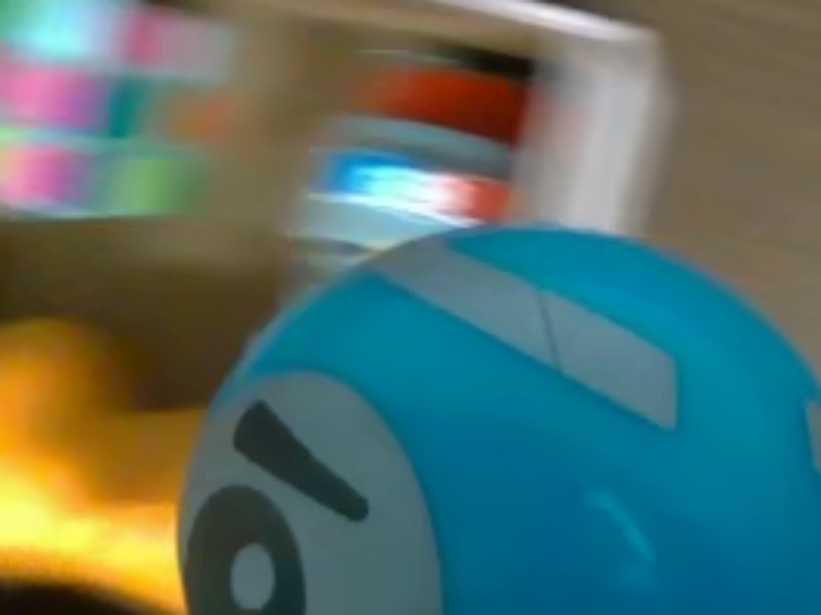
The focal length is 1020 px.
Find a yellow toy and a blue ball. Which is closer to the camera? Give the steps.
Yellow toy: pixel (26, 476), depth ≈ 24.4 cm
Blue ball: pixel (519, 538), depth ≈ 6.2 cm
Depths: 6.2 < 24.4
Closer to the camera: blue ball
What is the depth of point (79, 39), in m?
0.242
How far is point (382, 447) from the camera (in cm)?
6.4
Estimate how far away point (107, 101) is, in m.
0.243
